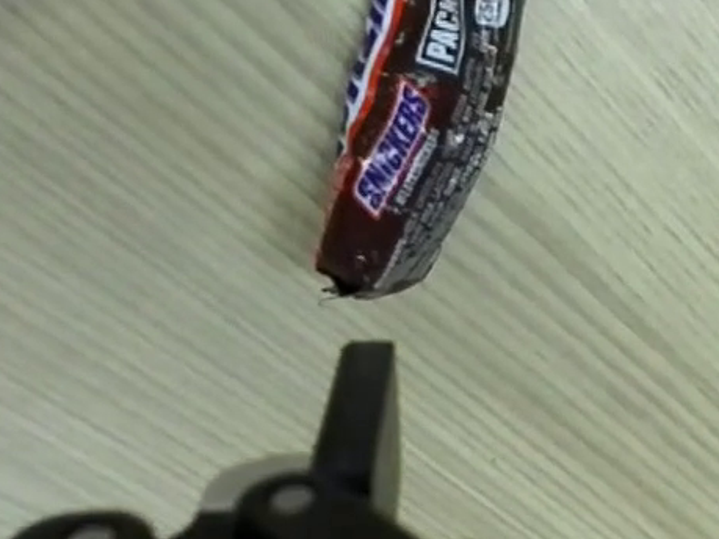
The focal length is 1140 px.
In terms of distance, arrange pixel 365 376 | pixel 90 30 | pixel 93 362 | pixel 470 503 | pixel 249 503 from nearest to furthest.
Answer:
pixel 249 503 → pixel 365 376 → pixel 90 30 → pixel 93 362 → pixel 470 503

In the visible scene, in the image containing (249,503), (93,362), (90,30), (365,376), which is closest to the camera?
(249,503)

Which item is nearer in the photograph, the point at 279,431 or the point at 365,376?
the point at 365,376

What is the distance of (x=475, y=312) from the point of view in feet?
1.01

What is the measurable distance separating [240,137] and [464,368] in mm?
90

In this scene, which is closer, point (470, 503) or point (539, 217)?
point (539, 217)

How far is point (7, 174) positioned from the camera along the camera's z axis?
0.27 m

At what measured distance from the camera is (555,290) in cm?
31.0

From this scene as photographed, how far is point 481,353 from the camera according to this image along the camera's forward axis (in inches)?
12.35

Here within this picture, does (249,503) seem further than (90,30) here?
No

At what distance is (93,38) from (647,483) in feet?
0.67

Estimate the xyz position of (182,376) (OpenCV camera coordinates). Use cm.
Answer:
(-4.4, 2.7, 29.9)

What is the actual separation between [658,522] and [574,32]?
0.526 feet

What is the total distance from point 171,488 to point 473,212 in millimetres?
108

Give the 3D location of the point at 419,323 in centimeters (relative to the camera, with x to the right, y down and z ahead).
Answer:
(1.6, 1.4, 30.6)

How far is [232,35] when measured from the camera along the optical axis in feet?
0.88

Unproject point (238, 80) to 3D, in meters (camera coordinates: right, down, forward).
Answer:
(-0.028, -0.044, 0.272)

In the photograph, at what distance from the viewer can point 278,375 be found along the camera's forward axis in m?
0.30

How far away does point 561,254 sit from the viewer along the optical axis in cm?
30.6

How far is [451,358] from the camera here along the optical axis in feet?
1.02

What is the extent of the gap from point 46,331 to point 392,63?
0.348ft

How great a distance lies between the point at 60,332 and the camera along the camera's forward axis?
0.944 ft

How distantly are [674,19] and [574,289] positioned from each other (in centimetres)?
7.7
